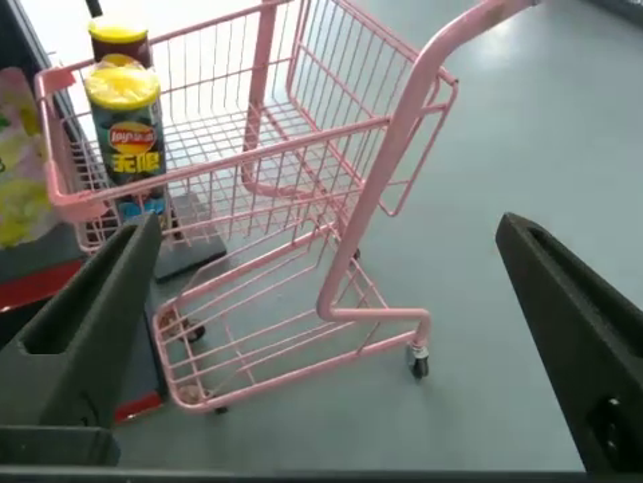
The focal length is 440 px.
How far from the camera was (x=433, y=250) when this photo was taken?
137.0cm

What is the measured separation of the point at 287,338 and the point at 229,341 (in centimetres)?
14.6

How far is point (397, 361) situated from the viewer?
112.5 cm

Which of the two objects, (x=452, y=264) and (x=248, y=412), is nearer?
(x=248, y=412)

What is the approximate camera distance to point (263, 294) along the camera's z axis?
120.5cm

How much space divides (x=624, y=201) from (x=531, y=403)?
2.937ft

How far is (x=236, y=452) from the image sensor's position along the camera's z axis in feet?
3.13

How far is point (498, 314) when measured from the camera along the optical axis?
1241mm

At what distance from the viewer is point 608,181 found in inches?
64.13

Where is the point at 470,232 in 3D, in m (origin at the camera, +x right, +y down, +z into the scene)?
(0.472, -0.027, 1.429)

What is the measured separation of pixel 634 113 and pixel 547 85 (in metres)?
0.35

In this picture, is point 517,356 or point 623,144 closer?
point 517,356

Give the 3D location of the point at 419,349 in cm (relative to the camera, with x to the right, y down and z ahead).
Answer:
(23.3, 25.9, 106.6)

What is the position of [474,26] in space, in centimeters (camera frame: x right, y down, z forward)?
(14.9, -21.1, 43.9)

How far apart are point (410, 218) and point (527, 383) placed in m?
0.58

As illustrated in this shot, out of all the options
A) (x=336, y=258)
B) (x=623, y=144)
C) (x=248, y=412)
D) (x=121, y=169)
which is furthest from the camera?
(x=623, y=144)

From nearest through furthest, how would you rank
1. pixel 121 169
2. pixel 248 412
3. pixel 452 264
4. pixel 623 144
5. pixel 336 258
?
1. pixel 121 169
2. pixel 336 258
3. pixel 248 412
4. pixel 452 264
5. pixel 623 144

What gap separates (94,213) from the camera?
1.443ft

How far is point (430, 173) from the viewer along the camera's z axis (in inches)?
62.72

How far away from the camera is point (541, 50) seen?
2.19 meters

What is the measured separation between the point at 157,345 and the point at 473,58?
76.40 inches

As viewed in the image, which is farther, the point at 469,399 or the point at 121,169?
the point at 469,399

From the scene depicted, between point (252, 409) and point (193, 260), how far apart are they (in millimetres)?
493
